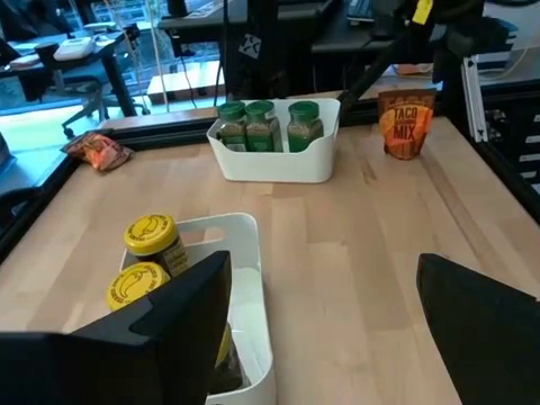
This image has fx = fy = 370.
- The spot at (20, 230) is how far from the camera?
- It's about 56.6 centimeters away.
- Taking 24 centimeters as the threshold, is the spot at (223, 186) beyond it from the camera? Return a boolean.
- True
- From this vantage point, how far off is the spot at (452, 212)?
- Close to 47.0 centimeters.
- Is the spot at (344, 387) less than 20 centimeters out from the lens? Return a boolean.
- False
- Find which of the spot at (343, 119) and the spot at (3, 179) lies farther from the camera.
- The more distant is the spot at (3, 179).
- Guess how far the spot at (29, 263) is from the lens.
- About 51.0 centimeters.
